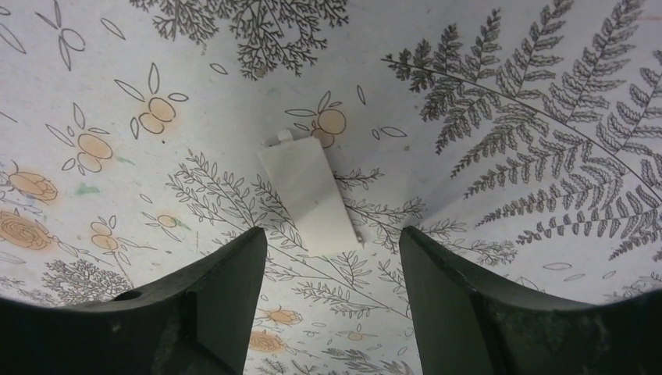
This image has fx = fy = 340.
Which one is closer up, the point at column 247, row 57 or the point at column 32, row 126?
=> the point at column 247, row 57
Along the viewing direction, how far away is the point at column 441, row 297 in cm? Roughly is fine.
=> about 9 cm
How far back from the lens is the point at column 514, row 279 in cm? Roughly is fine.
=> about 17 cm
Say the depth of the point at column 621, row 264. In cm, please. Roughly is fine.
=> about 16 cm
